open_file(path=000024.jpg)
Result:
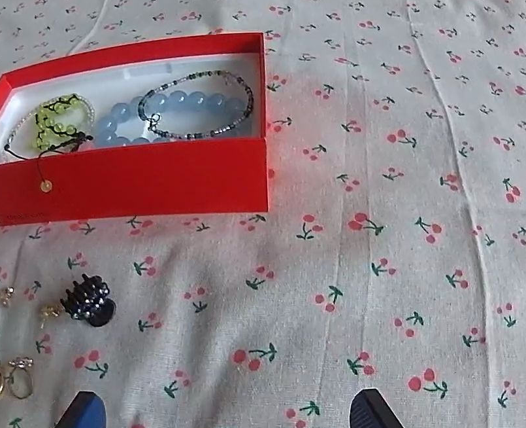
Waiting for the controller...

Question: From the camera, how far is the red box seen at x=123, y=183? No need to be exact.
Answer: 195mm

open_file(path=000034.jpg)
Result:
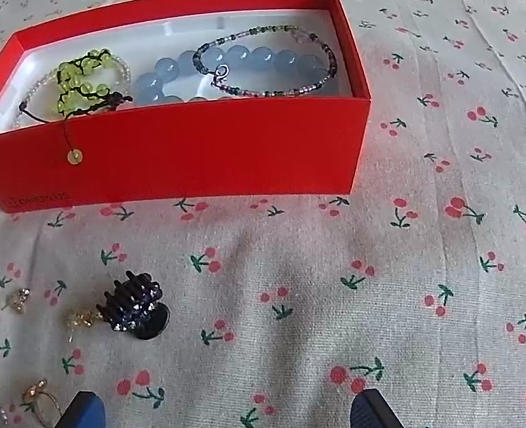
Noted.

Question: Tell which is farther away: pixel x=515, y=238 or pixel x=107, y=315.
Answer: pixel x=515, y=238

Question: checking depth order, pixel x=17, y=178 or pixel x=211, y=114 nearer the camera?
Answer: pixel x=211, y=114

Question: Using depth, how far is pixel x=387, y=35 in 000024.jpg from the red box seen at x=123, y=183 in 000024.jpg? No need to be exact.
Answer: 264mm

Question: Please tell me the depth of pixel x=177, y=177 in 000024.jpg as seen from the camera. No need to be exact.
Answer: 192mm

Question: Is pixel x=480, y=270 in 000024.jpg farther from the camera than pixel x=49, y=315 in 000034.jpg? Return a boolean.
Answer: true

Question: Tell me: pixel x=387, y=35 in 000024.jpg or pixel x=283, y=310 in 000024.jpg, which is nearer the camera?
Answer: pixel x=283, y=310 in 000024.jpg

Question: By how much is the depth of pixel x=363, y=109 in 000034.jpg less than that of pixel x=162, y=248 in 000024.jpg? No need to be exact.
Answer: 65mm

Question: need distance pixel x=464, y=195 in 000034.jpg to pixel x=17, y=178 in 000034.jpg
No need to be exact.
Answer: 203mm

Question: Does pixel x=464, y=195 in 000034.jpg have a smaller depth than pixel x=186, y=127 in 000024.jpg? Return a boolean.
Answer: true

